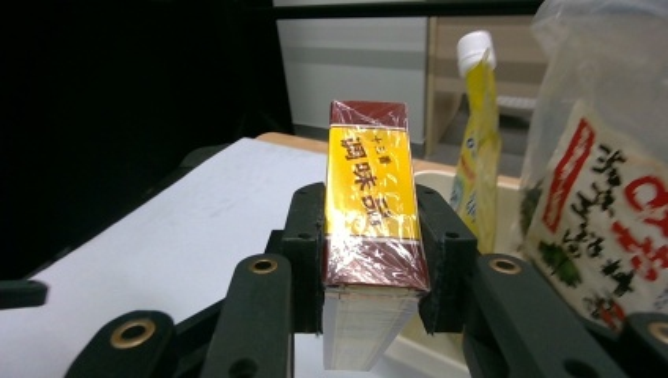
<question>Compute the depth of the spot at pixel (x=77, y=315) in camera coordinates. Answer in a sentence.</question>
<answer>It's about 34.0 cm away.</answer>
<question>How far does the spot at pixel (x=632, y=158) sit from the spot at pixel (x=112, y=163)? Tell me briefly.</question>
<answer>Straight line: 153.3 cm.</answer>
<question>Which is the more distant of the spot at pixel (x=525, y=270) and the spot at pixel (x=632, y=158)? Tell me briefly.</question>
<answer>the spot at pixel (x=632, y=158)</answer>
<question>How far back from the lens is the spot at pixel (x=112, y=163)? Tell me briefly.</question>
<answer>131.9 cm or so.</answer>
<question>The spot at pixel (x=451, y=128) from the spot at pixel (x=122, y=277), distance? Tell me briefly.</question>
<answer>~168.1 cm</answer>
<question>Can you estimate how far the spot at pixel (x=525, y=270) is from the spot at pixel (x=435, y=241)? Tell me briefly.</question>
<answer>Roughly 1.8 cm in a straight line.</answer>
<question>Estimate the distance from the camera to the spot at pixel (x=122, y=277). Tell me briefly.</question>
<answer>37.5 cm.</answer>
